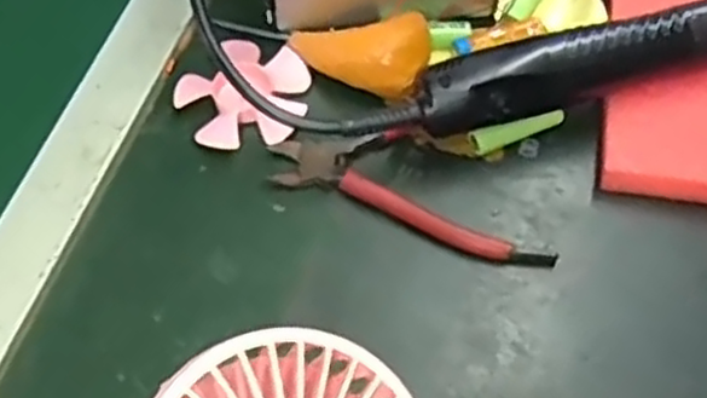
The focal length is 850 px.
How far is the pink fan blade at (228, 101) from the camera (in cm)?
46.4
